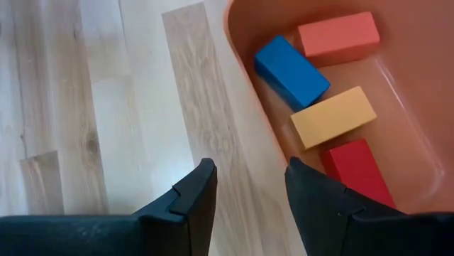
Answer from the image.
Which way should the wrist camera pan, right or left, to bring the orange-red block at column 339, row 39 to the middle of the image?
Right.

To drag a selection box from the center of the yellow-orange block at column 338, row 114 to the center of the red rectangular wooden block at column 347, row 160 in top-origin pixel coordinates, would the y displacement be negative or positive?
Positive.

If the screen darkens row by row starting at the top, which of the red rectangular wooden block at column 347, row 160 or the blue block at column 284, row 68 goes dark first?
The blue block.

